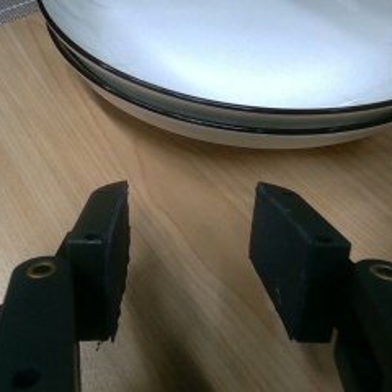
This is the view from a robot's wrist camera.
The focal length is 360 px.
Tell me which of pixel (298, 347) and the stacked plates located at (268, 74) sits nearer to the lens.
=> Pixel (298, 347)
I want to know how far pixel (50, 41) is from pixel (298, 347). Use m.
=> 0.179m
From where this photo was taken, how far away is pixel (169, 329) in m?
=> 0.104m
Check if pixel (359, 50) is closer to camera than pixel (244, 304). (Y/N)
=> N
